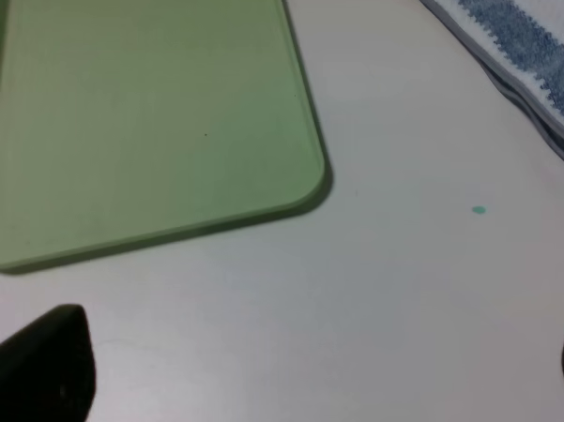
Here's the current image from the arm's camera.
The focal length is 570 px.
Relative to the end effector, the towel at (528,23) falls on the right.
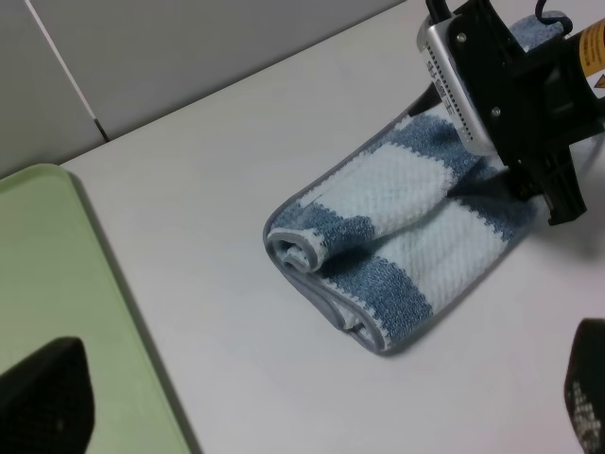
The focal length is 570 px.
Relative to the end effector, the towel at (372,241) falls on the right.
